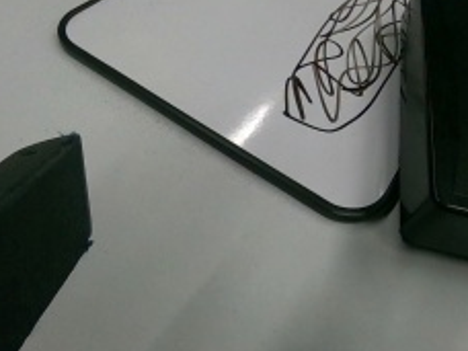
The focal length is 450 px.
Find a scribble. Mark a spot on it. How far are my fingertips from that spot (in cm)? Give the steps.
Where the fingertips would meet: pixel (305, 146), depth ≈ 11.2 cm
Scribble: pixel (345, 68), depth ≈ 20.0 cm
Forward = object depth − fingertip depth = 20.0 − 11.2 = 8.8 cm
Right of the fingertips ≈ 2.7 cm
Down from the fingertips ≈ -3.0 cm
Distance = √(forward² + right² + down²) = √(8.8² + 2.7² + (-3.0)²) = 9.7 cm
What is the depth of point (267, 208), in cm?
15.1
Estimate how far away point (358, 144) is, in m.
0.172
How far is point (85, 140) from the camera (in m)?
0.161
